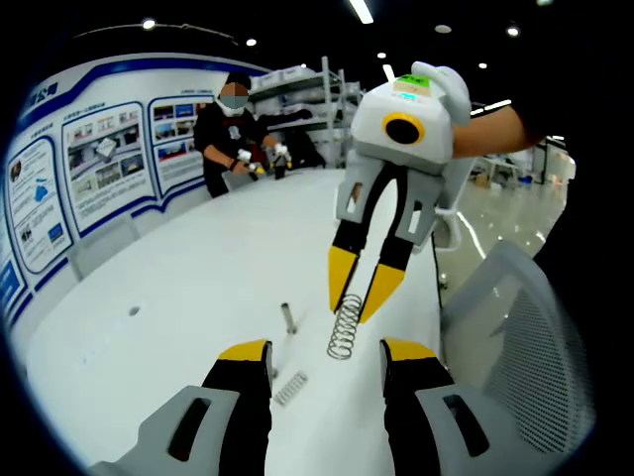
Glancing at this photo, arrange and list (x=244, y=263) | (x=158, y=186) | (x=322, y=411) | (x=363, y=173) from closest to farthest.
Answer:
(x=363, y=173)
(x=322, y=411)
(x=244, y=263)
(x=158, y=186)

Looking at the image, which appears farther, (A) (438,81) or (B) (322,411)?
(B) (322,411)

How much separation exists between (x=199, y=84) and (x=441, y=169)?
9.544ft

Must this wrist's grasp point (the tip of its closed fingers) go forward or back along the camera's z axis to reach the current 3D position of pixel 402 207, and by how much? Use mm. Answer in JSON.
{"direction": "forward", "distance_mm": 36}

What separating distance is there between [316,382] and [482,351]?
0.23 meters

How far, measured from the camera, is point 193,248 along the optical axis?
59.1 centimetres

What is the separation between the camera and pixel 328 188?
106.7 centimetres

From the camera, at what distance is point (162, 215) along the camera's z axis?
1.76 meters

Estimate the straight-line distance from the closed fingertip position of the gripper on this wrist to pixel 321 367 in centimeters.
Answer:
17.1

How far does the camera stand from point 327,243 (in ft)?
1.81

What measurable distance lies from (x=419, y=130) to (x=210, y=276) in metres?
0.50

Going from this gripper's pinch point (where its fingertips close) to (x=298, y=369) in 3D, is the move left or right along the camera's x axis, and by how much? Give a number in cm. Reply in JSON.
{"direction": "left", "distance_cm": 3.6}

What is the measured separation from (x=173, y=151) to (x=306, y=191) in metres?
1.83

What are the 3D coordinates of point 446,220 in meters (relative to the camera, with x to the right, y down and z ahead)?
(0.767, -0.136, 1.138)

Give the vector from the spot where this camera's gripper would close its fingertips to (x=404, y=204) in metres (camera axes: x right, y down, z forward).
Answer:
(0.060, -0.088, 0.036)

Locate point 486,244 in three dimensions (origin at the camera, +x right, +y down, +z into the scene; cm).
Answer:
(182.6, 2.0, 181.3)

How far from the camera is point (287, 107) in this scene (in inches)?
86.31

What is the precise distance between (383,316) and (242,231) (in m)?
0.54

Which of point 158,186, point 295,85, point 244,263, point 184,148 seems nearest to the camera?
point 244,263

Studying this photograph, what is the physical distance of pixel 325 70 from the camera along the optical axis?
1603mm

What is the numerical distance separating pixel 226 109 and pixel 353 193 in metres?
1.49

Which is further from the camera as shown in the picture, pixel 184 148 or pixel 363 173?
pixel 184 148

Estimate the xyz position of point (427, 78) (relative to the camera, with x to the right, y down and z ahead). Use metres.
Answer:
(0.074, -0.116, 0.101)

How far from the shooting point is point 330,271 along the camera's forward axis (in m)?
0.15

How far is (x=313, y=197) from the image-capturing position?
0.93 metres

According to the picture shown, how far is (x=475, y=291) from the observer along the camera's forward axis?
25.0 cm

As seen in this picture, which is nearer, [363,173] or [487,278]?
[363,173]
